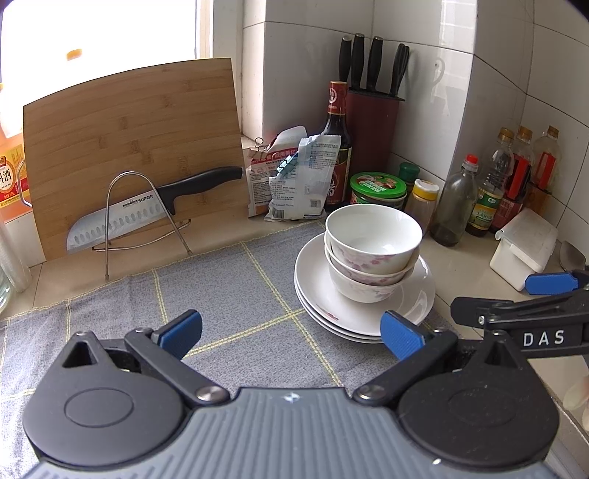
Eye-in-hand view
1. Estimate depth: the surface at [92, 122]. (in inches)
11.0
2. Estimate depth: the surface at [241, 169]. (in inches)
15.5
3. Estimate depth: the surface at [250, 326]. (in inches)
12.4
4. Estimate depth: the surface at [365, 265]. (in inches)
10.2
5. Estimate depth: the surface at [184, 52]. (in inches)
17.7
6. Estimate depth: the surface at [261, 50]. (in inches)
15.5
